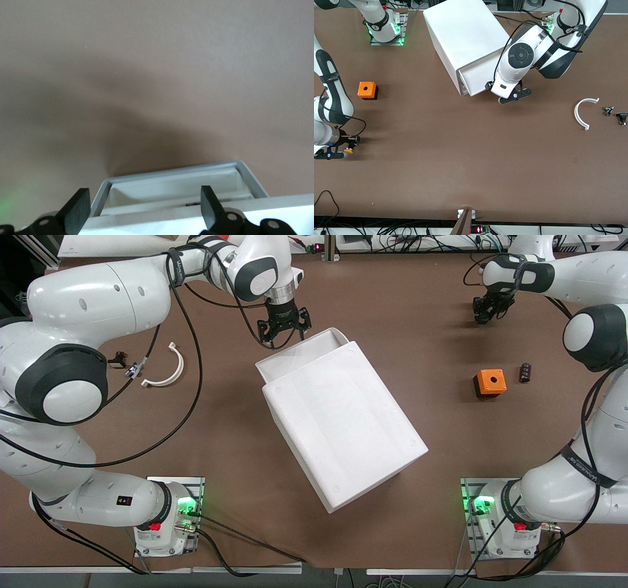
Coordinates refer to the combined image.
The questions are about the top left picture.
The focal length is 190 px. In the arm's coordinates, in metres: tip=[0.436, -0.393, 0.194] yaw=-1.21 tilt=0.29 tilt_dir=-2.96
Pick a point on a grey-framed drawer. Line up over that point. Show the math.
Grey-framed drawer: at (171, 189)
Spot straight below the gripper: (158, 114)
Gap right in the picture ≈ 0.024 m
Gap up in the picture ≈ -0.144 m
Picture right, in the arm's axes = (cos(yaw), sin(yaw)) = (cos(-1.21), sin(-1.21)) = (0.353, -0.936)
Picture up, in the arm's axes = (-sin(yaw), cos(yaw)) = (0.936, 0.353)
Move = gap right × picture right + gap up × picture up = 0.024 × (0.353, -0.936) + (-0.144) × (0.936, 0.353) = (-0.126, -0.073) m
Goal = tip + move = (0.436, -0.393) + (-0.126, -0.073) = (0.310, -0.466) m
Length of the move = √((-0.126)² + (-0.073)²) = 0.146 m
Lined up to begin with (within 0.02 m)? 0.146 ≥ 0.02, so no
